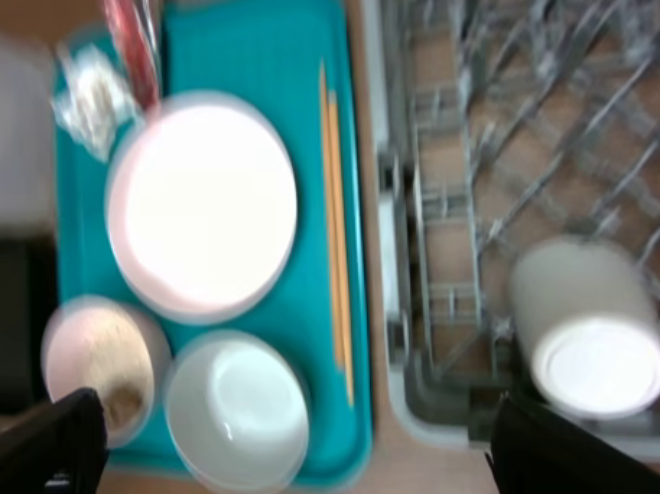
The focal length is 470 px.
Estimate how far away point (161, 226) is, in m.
0.429
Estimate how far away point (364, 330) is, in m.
0.358
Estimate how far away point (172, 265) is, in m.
0.424
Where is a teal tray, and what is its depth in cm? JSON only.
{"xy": [250, 44], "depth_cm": 40.3}
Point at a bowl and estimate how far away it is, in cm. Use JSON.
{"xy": [237, 418], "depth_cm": 40.1}
